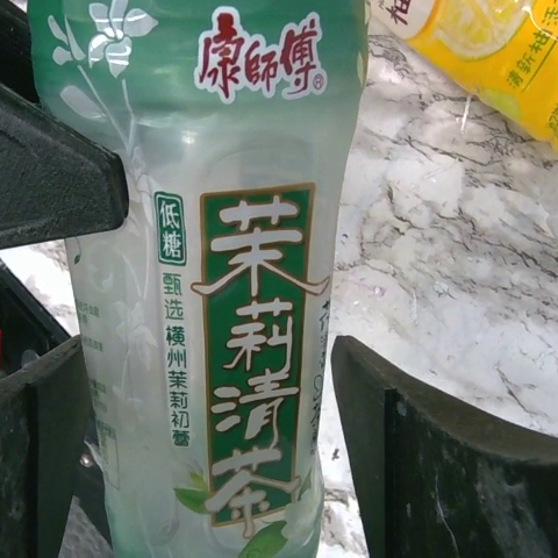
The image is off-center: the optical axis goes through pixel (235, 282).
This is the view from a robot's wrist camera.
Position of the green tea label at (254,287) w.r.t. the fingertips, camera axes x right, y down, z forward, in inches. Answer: (0.4, -0.7, -2.2)
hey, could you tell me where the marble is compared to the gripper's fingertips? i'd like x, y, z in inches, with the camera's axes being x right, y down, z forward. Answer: (5.0, -0.4, 4.7)
